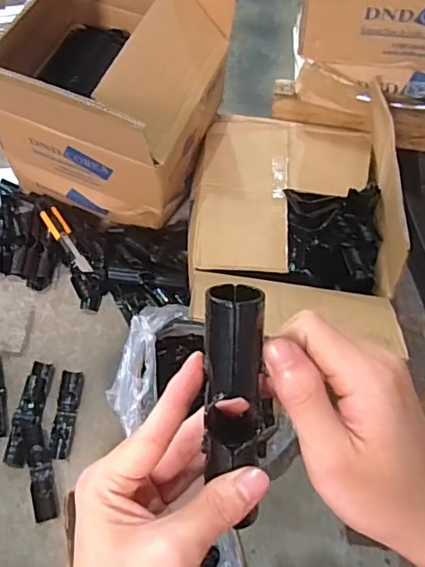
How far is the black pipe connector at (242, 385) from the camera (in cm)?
28.0
